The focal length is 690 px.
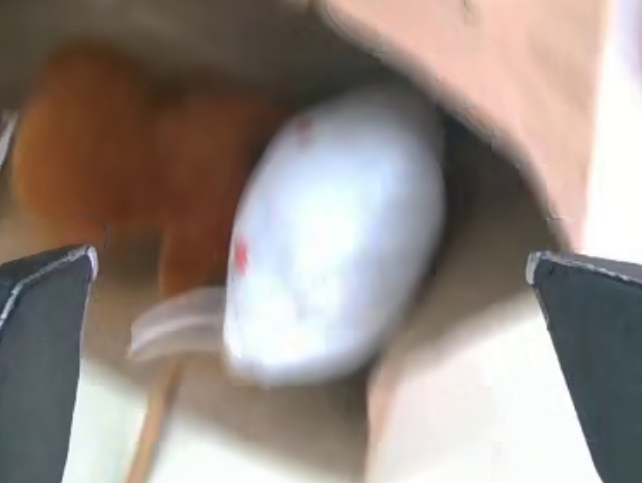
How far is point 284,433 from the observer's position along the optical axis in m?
0.202

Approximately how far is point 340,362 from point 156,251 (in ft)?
0.227

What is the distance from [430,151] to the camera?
0.600 ft

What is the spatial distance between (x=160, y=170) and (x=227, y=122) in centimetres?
2.6

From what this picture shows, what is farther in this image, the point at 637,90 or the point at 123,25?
the point at 637,90

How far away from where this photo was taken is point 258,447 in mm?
197

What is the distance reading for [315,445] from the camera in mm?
204

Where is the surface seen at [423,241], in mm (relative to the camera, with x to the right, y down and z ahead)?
(26, 0, 177)

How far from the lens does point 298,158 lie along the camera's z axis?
17.5cm

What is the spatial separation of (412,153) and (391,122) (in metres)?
0.011

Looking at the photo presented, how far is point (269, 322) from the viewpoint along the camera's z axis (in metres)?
0.166

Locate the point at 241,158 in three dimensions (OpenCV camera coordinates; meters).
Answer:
(-0.024, -0.025, 0.204)

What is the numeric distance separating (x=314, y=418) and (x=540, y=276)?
11.7cm

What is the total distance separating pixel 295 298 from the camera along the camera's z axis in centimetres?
16.5

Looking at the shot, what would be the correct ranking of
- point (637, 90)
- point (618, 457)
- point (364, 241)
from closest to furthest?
point (618, 457), point (364, 241), point (637, 90)

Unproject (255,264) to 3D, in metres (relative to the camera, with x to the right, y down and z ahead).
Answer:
(-0.016, 0.005, 0.170)

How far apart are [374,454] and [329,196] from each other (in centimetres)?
8.6

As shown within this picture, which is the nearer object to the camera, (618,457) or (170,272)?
(618,457)

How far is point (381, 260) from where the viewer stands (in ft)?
0.555

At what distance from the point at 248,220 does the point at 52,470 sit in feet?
0.338

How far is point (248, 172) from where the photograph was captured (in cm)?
20.3

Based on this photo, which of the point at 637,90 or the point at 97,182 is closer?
the point at 97,182

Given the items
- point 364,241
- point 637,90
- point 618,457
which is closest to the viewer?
point 618,457
